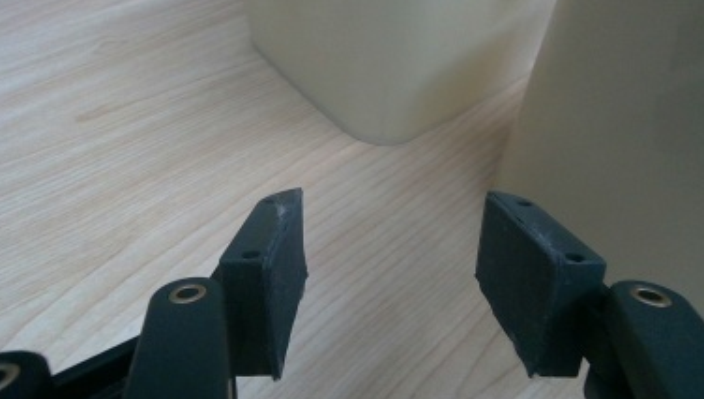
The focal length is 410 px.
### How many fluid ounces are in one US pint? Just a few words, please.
16 US fluid ounces

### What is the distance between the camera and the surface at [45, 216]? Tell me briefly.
Roughly 0.181 m.

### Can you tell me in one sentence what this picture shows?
An open pair of dark gripper fingers reaches over a light wood-grain surface, with two pale, smooth-sided objects standing beyond and to the right.

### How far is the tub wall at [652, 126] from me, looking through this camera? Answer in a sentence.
It's about 0.118 m away.

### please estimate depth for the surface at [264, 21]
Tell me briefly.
0.228 m.

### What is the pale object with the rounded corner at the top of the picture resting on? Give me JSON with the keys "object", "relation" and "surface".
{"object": "pale object with rounded corner", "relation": "on", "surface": "light wood-grain surface"}

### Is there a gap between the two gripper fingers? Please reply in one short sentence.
Yes, the fingers are open with a gap between them.

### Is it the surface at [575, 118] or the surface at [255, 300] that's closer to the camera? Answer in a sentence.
I'd say the surface at [255, 300].

